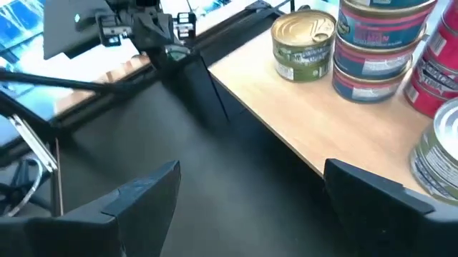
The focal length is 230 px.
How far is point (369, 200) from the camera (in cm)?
7.6
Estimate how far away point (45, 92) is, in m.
0.78
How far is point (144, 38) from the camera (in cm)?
43.1
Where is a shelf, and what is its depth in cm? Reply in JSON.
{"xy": [300, 121], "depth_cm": 30.6}
